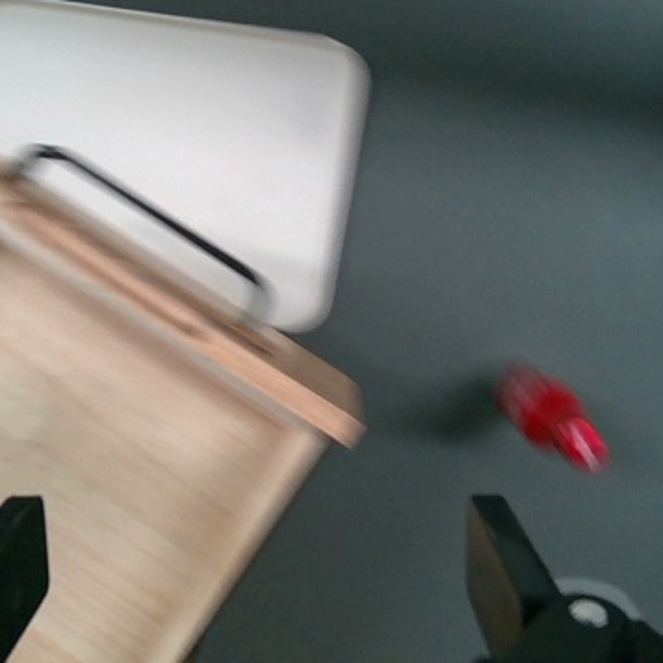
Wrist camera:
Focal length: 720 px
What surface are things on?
A plain dark grey surface
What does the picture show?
A blurry view of a light wooden drawer or box with a dark handle, a white tray-like object behind it, and a small red object on a dark grey surface, with dark gripper parts at the bottom edge.
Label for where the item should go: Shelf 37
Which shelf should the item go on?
Shelf 37
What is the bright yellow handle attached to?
The handle is black, not yellow, and it is attached to the light wooden drawer or box.
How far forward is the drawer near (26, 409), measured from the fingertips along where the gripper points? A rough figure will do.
26 centimetres.
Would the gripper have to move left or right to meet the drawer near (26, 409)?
Left.
